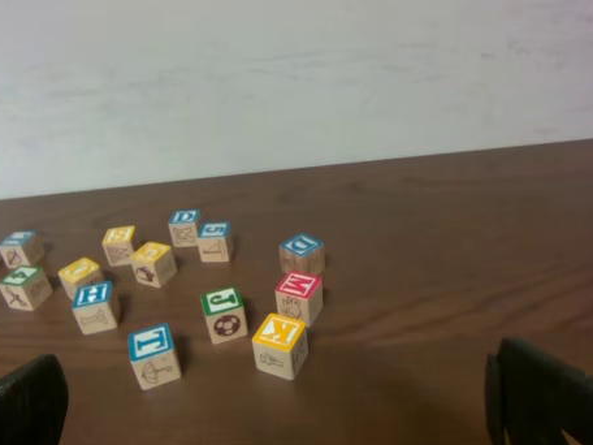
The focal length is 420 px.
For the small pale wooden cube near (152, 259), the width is 42 millimeters.
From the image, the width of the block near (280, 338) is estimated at 43 millimeters.
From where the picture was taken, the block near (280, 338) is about 293 millimeters away.
